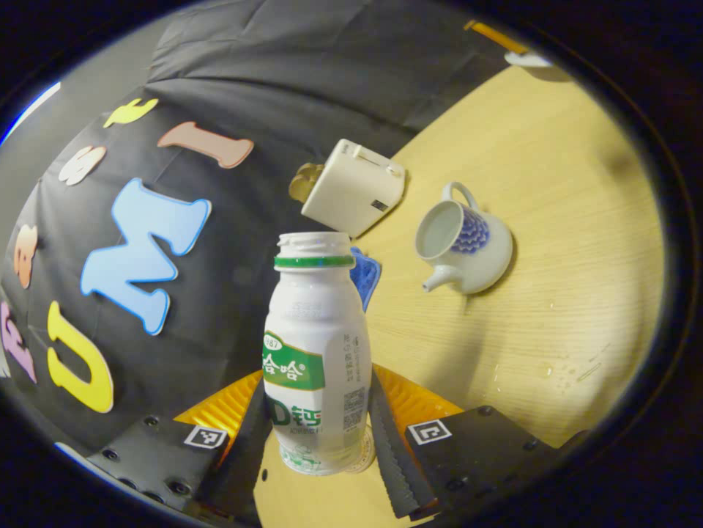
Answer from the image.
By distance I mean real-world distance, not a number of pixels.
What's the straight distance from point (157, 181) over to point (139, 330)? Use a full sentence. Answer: The segment joining point (157, 181) and point (139, 330) has a length of 45.9 cm.
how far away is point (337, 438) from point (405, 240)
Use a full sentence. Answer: A straight line from point (405, 240) to point (337, 438) would be 34.0 cm long.
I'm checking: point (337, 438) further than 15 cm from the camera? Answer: no
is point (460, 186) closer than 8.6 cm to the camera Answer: no
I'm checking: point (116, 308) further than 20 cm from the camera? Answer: yes
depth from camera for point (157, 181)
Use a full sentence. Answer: Judging by eye, point (157, 181) is 44.0 cm from the camera.
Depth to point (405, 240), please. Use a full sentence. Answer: Seen from the camera, point (405, 240) lies at a depth of 38.2 cm.
